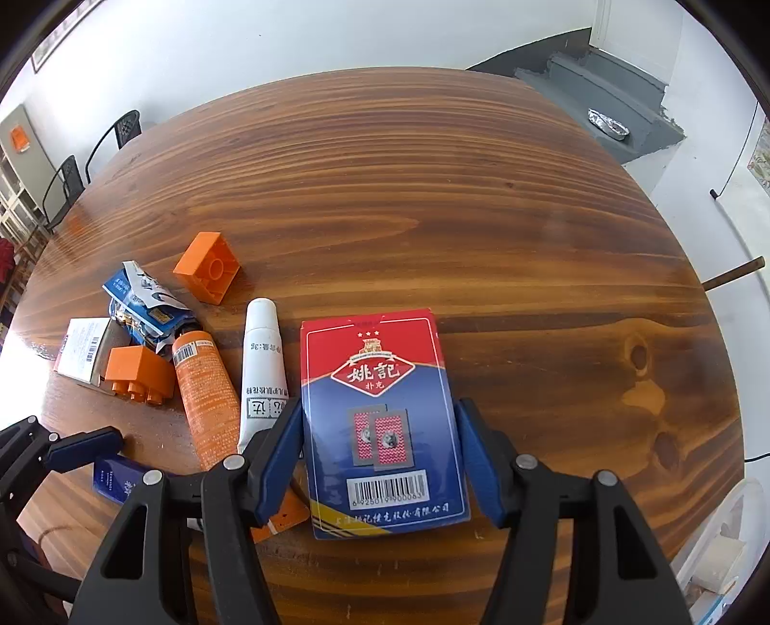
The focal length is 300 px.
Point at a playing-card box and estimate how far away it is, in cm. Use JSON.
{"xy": [383, 458], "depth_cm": 9.8}
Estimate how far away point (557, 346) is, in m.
0.135
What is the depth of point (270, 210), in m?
0.195
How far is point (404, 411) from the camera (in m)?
0.105
